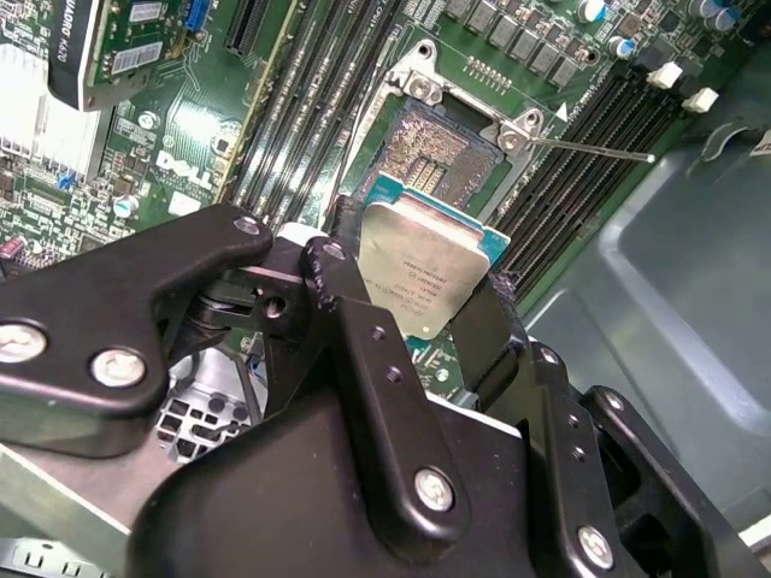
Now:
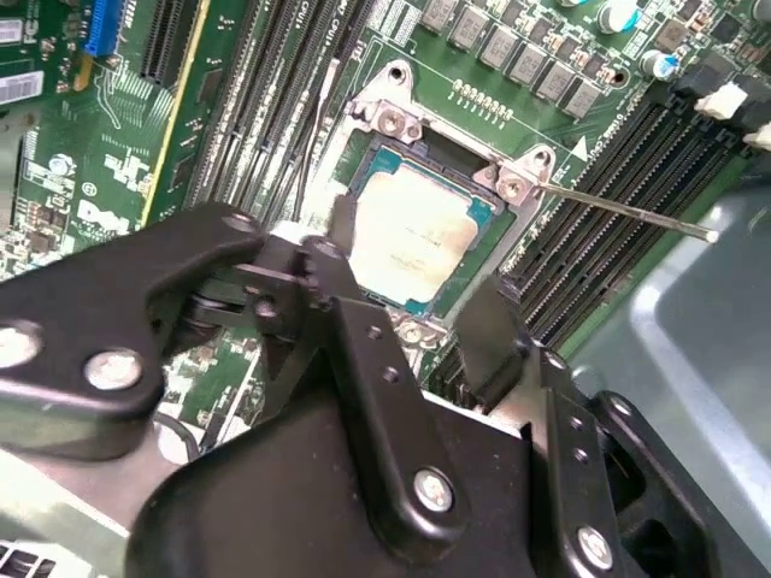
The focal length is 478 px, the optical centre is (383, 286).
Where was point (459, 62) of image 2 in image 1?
[472, 42]
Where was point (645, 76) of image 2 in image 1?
[610, 56]
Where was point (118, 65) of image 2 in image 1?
[203, 39]
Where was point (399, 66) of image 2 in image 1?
[426, 45]
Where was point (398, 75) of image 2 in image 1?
[425, 51]
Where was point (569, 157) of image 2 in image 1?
[553, 118]
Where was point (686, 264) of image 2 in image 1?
[642, 204]
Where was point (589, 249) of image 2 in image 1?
[568, 193]
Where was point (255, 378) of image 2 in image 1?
hidden
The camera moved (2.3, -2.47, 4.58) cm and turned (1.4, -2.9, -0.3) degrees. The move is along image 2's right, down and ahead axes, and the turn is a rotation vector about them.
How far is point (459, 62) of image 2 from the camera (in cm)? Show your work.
Match in image 1: (472, 42)
Lens distortion: small
With the camera's turn undone = (472, 42) rotated by (-1.4, 2.9, 0.3) degrees = (497, 55)
Shift in x = 497 - 459 = 38 px
Pixels from centre = 497 - 383 = 114 px
Depth = (focal length * move right - pixels from centre * move ahead) / shift = (478 * 2.3 - 114 * 4.58) / 38 = (1099.4 - 522.12) / 38 = 577.28 / 38 = 15.2 cm
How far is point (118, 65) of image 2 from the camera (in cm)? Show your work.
Match in image 1: (203, 39)
Lens distortion: small
With the camera's turn undone = (203, 39) rotated by (-1.4, 2.9, 0.3) degrees = (233, 57)
Shift in x = 233 - 118 = 115 px
Pixels from centre = 233 - 383 = -150 px
Depth = (focal length * move right - pixels from centre * move ahead) / shift = (478 * 2.3 - (-150) * 4.58) / 115 = (1099.4 - (-687)) / 115 = 1786.4 / 115 = 15.5 cm
